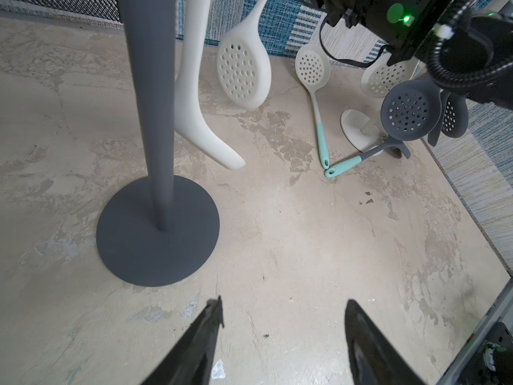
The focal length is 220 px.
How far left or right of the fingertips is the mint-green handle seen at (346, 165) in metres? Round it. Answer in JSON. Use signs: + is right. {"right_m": 0.14}
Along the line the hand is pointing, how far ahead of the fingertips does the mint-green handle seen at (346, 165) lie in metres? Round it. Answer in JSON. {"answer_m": 0.37}
